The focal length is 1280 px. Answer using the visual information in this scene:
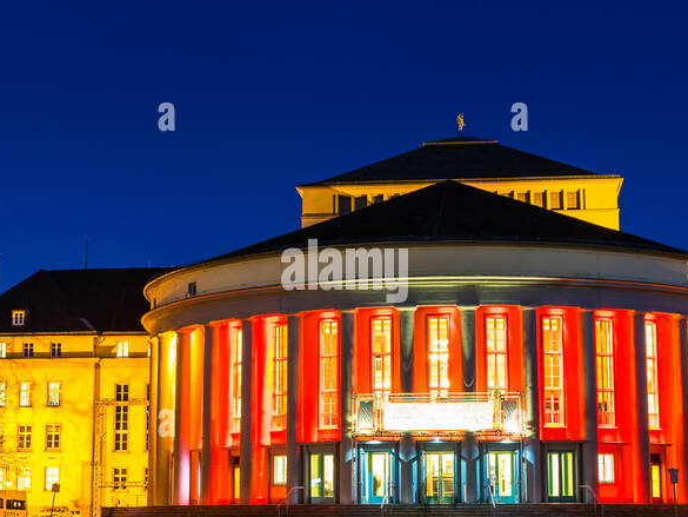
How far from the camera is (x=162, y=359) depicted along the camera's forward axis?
257 feet

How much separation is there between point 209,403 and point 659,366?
80.1 ft

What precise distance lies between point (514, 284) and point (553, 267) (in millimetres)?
2239

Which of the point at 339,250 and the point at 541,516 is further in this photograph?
the point at 339,250

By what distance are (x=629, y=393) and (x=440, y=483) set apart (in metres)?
11.0

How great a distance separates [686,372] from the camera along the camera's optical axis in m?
67.7

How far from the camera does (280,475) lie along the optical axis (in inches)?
2620

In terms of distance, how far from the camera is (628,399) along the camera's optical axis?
65575mm

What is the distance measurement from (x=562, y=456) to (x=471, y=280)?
391 inches

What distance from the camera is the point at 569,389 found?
65.4m

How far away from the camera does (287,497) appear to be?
212 ft

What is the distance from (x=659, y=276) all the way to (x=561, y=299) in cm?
608

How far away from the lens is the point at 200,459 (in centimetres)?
7045

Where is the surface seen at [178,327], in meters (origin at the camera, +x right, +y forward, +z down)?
(-9.61, 74.27, 4.04)

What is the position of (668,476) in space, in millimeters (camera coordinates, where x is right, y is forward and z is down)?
(16962, 66483, 11368)

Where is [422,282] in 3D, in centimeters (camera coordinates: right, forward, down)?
(399, 6484, 120)

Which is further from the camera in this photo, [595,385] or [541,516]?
[595,385]

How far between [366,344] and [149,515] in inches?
565

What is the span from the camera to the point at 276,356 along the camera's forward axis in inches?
2705

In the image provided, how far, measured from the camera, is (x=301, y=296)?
66.7 m
